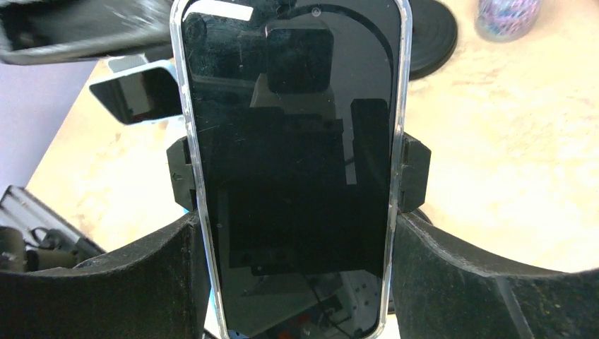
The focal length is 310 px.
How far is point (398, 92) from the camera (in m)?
0.10
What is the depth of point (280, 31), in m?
0.09
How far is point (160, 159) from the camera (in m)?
0.47
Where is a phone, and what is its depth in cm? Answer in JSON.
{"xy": [294, 66], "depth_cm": 9.5}
